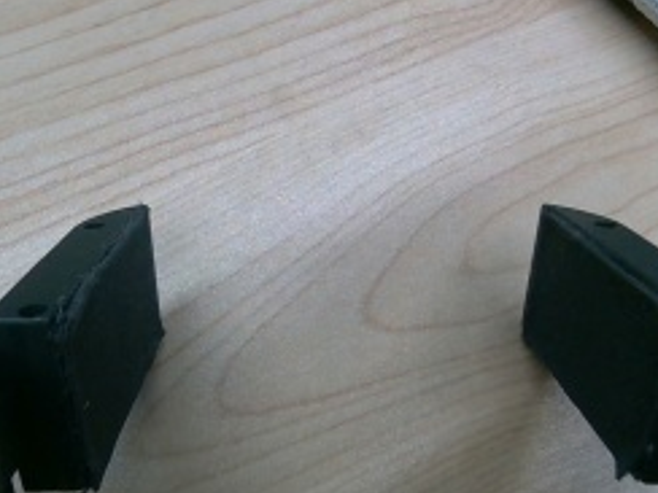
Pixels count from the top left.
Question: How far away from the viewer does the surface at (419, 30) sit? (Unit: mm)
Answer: 140 mm.

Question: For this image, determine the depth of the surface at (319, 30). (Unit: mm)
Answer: 139 mm.

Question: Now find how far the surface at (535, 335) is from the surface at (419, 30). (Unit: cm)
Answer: 7.7 cm.

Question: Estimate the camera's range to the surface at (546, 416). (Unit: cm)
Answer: 10.1 cm.

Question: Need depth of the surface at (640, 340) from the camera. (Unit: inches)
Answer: 2.7 in.

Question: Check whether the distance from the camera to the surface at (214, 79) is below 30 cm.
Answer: Yes.

